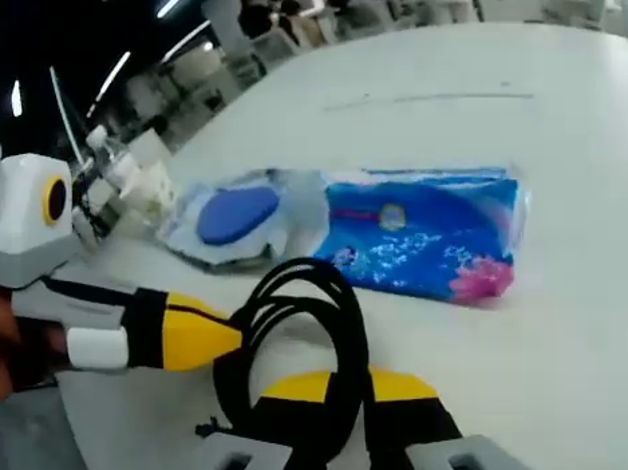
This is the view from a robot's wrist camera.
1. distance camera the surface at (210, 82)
3.399 meters
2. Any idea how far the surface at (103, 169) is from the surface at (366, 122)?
0.363 meters
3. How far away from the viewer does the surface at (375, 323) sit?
0.150 meters
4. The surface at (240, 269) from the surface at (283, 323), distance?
0.073 meters
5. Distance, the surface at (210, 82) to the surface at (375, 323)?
4.204 meters
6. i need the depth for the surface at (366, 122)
0.313 meters
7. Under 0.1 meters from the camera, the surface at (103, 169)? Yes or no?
no
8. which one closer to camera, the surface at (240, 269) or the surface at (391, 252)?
the surface at (391, 252)
